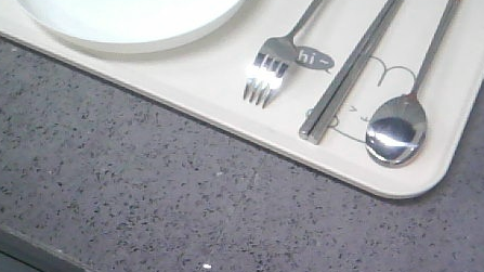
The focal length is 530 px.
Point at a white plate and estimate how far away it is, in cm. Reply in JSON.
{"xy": [107, 9], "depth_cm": 38.1}
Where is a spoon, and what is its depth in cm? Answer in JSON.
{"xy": [396, 131], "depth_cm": 33.5}
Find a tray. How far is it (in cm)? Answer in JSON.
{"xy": [196, 77], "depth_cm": 36.1}
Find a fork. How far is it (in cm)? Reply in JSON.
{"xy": [278, 52], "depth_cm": 35.6}
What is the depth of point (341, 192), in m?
0.330
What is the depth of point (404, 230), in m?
0.320
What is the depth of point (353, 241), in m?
0.316
